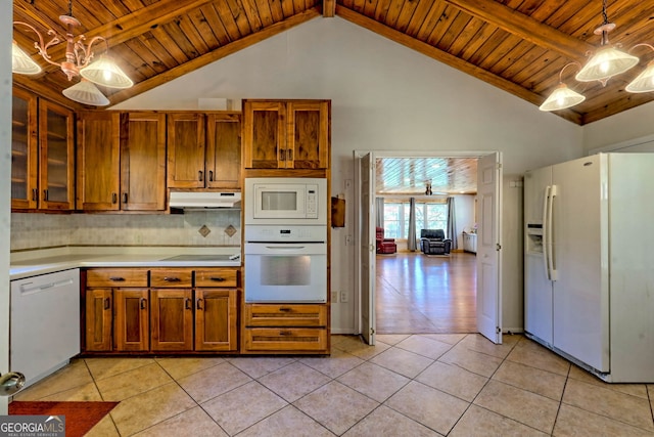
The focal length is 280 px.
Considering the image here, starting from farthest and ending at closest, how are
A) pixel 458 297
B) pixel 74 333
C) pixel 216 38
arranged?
1. pixel 458 297
2. pixel 216 38
3. pixel 74 333

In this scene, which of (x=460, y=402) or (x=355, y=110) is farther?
(x=355, y=110)

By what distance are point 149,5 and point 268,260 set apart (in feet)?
7.92

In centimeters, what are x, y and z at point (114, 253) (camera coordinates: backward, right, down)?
(-310, -234, 38)

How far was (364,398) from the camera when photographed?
81.2 inches

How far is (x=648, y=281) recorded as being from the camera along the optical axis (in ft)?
7.41

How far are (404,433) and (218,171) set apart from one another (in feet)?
8.65

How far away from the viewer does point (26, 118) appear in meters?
2.40

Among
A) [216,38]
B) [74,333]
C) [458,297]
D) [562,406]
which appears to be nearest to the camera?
[562,406]

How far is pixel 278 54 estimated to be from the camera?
10.6 feet

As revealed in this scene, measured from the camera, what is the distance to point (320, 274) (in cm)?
264

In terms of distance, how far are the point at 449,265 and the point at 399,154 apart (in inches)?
242

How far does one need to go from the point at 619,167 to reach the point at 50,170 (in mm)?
4967

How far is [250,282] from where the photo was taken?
2611 millimetres

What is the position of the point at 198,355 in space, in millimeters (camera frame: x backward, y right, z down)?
(-2645, -1211, 1293)

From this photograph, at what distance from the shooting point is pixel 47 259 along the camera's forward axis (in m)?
2.73

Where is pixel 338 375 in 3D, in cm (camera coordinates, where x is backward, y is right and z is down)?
(-237, 10, 132)

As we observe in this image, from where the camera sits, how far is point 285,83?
3223 millimetres

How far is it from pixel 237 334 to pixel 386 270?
5.43m

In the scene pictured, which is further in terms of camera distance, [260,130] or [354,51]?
[354,51]

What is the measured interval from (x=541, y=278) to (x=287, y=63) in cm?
361

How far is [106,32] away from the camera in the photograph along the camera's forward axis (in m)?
2.38

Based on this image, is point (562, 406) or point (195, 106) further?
point (195, 106)
